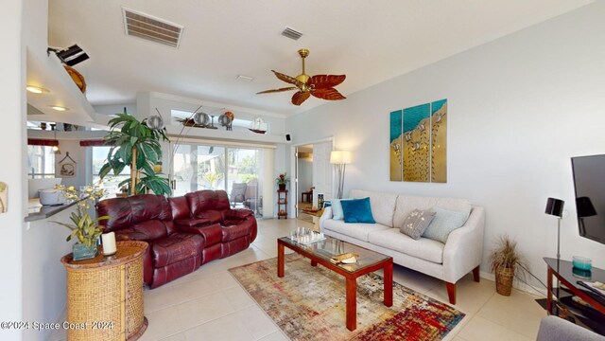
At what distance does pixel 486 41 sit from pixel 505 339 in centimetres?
312

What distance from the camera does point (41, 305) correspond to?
1.68m

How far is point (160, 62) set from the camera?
3.41 metres

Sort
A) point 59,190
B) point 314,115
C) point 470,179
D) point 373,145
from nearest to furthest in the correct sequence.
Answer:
point 59,190 → point 470,179 → point 373,145 → point 314,115

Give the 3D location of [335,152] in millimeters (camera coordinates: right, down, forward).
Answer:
(655, -370, 4562)

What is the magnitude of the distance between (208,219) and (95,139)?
495cm

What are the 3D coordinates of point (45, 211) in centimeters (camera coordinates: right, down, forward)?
(-189, 30, 167)

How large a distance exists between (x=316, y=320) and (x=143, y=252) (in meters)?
1.60

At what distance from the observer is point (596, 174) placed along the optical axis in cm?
171

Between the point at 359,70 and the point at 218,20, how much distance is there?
2.18 meters

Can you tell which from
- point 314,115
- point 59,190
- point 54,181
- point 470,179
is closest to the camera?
point 59,190

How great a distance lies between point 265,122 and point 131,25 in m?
3.85

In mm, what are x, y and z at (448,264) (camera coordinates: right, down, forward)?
(1469, 946, 2285)

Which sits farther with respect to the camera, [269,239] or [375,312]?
[269,239]

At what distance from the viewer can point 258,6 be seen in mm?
2205

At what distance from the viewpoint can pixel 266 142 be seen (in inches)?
238

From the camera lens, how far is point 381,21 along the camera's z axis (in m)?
2.44

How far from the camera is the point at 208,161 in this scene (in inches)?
219

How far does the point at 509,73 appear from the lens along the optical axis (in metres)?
2.62

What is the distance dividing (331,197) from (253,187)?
2375 mm

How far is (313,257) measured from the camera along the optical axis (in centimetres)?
236

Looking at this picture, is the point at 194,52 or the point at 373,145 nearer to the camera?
the point at 194,52
